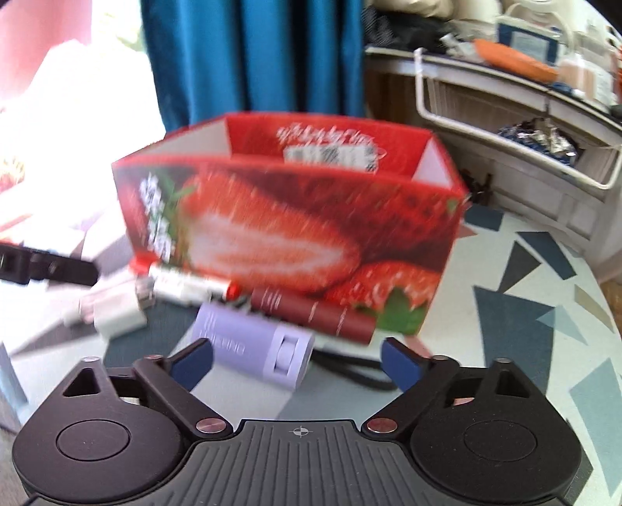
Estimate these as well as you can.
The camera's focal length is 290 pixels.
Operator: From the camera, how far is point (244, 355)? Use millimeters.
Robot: ~189 mm
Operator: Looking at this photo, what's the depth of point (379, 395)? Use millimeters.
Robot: ~182 mm
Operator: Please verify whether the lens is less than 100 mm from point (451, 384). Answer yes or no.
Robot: yes
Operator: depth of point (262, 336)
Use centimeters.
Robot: ~18.8 cm
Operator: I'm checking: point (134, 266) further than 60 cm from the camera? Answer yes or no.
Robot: no
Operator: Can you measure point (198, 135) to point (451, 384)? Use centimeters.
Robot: ~38.4 cm
